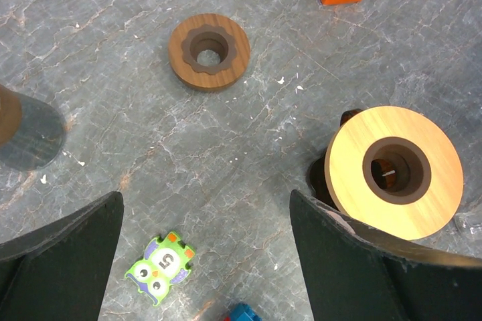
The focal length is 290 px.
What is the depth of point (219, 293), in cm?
32.0
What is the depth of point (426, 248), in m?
0.08
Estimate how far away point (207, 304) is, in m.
0.32
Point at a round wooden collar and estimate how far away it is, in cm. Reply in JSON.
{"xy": [388, 137], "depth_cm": 25.8}
